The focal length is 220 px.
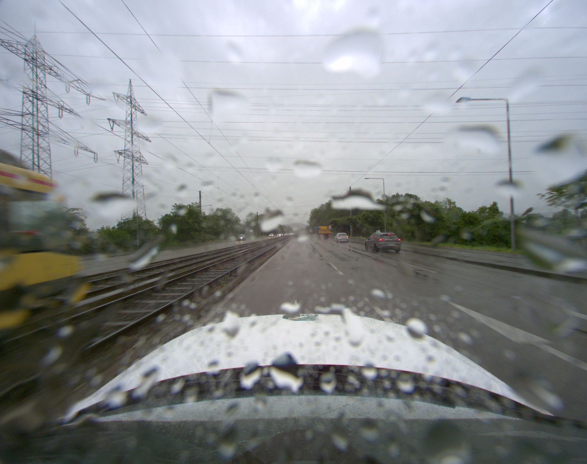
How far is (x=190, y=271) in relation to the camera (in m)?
9.94

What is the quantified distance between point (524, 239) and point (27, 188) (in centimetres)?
2492

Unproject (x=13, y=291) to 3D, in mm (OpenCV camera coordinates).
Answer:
(-5326, 1114, 4116)

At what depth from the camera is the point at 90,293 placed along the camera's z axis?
6147mm

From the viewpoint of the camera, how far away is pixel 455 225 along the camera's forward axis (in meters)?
20.5

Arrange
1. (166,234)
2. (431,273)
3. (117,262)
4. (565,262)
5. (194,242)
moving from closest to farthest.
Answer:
(117,262), (431,273), (565,262), (166,234), (194,242)

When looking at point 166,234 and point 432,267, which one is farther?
point 166,234

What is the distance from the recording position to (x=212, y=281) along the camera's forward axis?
26.5 ft

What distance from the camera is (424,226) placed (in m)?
24.7

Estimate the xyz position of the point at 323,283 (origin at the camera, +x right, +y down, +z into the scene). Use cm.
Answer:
(77, 154, 643)

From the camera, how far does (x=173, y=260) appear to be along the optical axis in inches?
557

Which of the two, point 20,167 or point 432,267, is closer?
point 20,167

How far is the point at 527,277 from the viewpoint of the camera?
686 centimetres

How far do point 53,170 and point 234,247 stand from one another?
2245cm

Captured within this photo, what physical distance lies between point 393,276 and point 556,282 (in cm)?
423

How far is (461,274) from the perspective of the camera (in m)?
7.55

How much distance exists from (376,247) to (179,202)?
39612 millimetres

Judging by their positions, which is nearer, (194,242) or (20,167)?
(20,167)

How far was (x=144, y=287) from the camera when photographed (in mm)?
6934

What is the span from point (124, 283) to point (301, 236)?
4496 cm

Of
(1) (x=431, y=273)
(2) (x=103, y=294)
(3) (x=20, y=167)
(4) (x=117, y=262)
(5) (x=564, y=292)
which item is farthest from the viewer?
(1) (x=431, y=273)

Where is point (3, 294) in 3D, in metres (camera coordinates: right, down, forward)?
(-5.32, 1.14, 3.97)

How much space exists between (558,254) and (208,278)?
15.1 metres
